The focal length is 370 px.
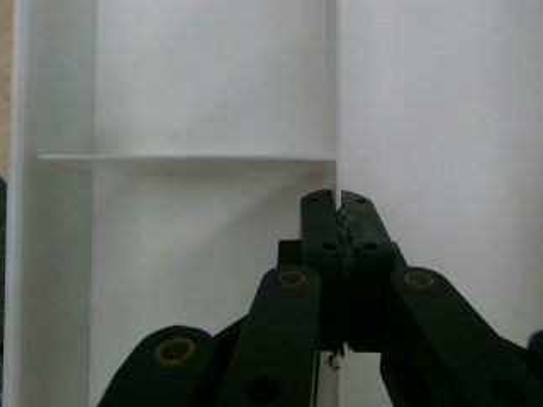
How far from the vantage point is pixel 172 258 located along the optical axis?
0.591 ft

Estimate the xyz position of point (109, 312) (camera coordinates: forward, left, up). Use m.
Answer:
(0.181, 0.076, -0.052)

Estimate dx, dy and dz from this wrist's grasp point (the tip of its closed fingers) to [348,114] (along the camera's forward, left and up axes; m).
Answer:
(0.065, -0.019, 0.051)

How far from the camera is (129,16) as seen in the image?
18.5 cm

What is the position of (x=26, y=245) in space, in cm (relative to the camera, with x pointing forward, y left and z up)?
(12.8, 8.0, -1.4)

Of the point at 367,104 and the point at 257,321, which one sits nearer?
the point at 257,321

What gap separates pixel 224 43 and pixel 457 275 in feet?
0.527

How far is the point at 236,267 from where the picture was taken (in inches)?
6.99

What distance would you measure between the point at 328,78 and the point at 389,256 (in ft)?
0.380

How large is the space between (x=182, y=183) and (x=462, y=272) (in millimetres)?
142

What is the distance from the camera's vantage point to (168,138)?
0.599ft

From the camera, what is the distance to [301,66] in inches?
7.04

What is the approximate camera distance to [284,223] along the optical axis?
0.176 meters

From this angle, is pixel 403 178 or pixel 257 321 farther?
pixel 403 178

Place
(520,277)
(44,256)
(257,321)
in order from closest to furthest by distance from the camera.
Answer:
(257,321), (44,256), (520,277)

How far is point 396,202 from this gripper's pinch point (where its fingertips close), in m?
0.076

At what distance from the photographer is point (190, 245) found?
0.589 ft

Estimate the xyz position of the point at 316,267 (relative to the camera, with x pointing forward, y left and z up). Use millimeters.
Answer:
(83, -10, -14)

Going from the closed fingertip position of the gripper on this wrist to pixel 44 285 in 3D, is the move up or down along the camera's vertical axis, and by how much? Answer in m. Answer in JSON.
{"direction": "down", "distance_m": 0.023}

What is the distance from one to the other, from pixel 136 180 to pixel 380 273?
0.137 metres

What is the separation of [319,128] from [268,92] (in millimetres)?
30

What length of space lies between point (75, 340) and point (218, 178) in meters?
0.096

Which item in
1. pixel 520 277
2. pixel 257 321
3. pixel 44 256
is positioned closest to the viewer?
pixel 257 321

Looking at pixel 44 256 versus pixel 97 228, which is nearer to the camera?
pixel 44 256

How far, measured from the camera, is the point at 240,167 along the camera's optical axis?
6.72 inches

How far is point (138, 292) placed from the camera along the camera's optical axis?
0.181 m

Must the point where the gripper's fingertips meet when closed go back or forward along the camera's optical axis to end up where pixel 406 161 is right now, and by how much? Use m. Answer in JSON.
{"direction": "forward", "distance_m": 0.063}
